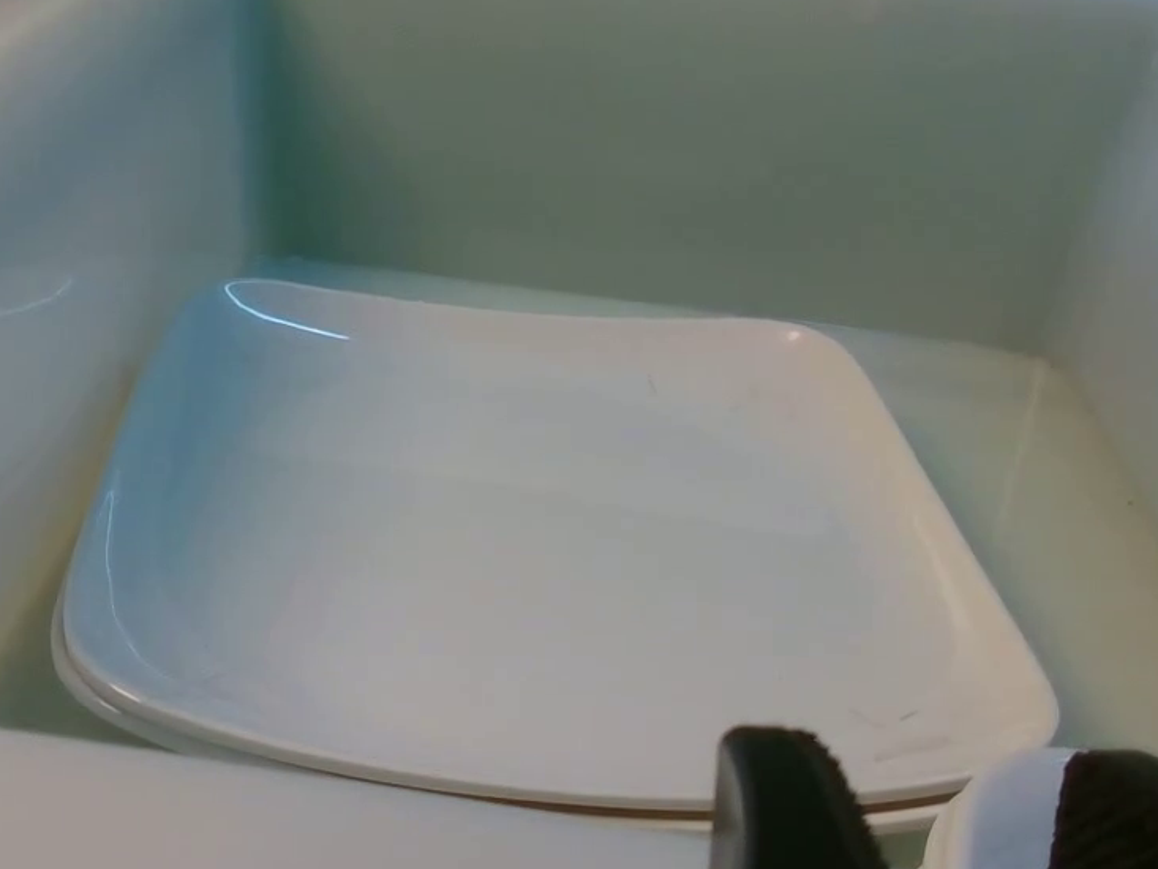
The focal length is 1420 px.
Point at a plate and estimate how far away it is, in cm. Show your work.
Location: (500, 545)
Opposite edges: (90, 517), (992, 590)
Size in pixels = √((992 - 90)² + (590 - 517)²) = 905 px
True size ≈ 23.7 cm
Depth = focal length · true size / size in pixels = 1420 · 23.7 / 905 = 37.2 cm
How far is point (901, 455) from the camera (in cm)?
43.7
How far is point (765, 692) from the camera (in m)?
0.352
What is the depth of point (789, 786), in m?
0.101
